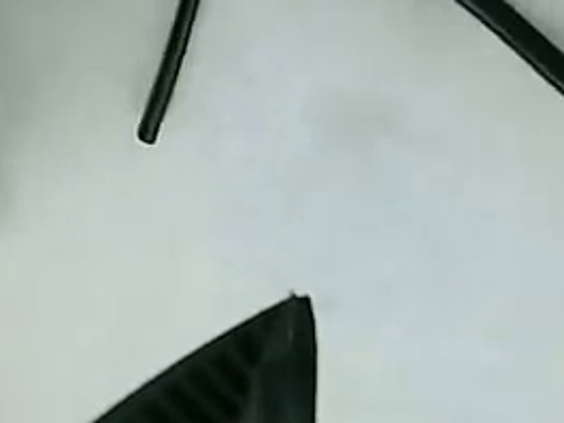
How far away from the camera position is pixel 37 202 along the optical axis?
0.633ft

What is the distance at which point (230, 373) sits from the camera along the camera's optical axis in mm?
113

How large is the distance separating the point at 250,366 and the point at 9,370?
116mm

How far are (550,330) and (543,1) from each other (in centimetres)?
6.7

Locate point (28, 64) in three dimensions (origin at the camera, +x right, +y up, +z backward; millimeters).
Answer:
(-46, 27, -179)

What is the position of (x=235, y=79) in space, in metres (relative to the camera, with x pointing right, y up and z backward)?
(-0.008, 0.024, -0.174)

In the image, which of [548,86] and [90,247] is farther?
[90,247]

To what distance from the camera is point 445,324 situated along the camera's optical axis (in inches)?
7.52

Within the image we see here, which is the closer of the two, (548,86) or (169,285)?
(548,86)

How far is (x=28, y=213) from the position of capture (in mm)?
194

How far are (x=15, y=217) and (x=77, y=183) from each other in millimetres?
16

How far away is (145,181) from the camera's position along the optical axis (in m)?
0.186

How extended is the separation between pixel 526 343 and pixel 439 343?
0.018 m

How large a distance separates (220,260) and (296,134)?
3.2cm

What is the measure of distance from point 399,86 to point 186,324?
2.72 inches

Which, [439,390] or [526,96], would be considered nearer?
[526,96]

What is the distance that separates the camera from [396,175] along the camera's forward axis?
0.177m

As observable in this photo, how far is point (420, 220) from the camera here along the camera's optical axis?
7.12 inches

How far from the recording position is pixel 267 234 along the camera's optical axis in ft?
0.617

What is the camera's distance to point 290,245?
7.41 inches

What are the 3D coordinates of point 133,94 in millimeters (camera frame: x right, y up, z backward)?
(-27, 21, -178)
